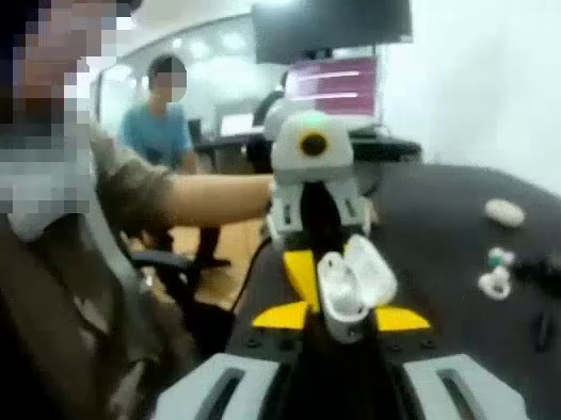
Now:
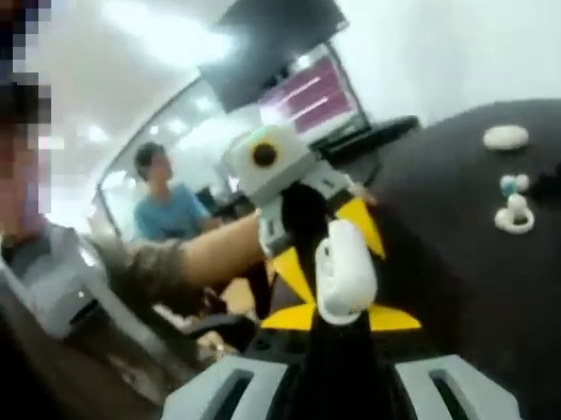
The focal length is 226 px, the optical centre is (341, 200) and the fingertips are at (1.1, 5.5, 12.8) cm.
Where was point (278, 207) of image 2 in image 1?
[297, 196]
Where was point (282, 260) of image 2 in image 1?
[295, 255]
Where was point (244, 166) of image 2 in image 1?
[289, 144]
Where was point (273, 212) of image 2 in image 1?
[291, 198]
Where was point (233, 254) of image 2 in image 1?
[222, 209]
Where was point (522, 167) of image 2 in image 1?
[510, 246]
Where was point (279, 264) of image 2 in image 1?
[292, 258]
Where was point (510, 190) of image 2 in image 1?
[497, 261]
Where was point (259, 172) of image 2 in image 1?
[300, 156]
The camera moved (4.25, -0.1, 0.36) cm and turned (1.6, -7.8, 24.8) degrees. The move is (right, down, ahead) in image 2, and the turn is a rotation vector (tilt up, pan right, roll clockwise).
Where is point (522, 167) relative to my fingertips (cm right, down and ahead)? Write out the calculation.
Match in image 1: (510, 246)
Lens distortion: too large to triangulate
Depth ≈ 17.2 cm
Right of the camera ≈ 18.2 cm
Down from the camera ≈ -3.3 cm
From the fingertips = (right, down, depth) - fingertips = (18.2, -3.3, 17.2) - (1.1, 5.5, 12.8) = (17.1, -8.8, 4.4) cm
Is that point where the fingertips would close? no
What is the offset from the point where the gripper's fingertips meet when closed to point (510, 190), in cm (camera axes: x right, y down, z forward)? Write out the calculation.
Match in image 1: (497, 261)
Lens distortion: too large to triangulate
Depth ≈ 14.2 cm
Right of the camera ≈ 13.3 cm
Down from the camera ≈ -0.8 cm
From the fingertips = (right, down, depth) - fingertips = (13.3, -0.8, 14.2) - (1.1, 5.5, 12.8) = (12.2, -6.3, 1.4) cm
Is that point where the fingertips would close? no
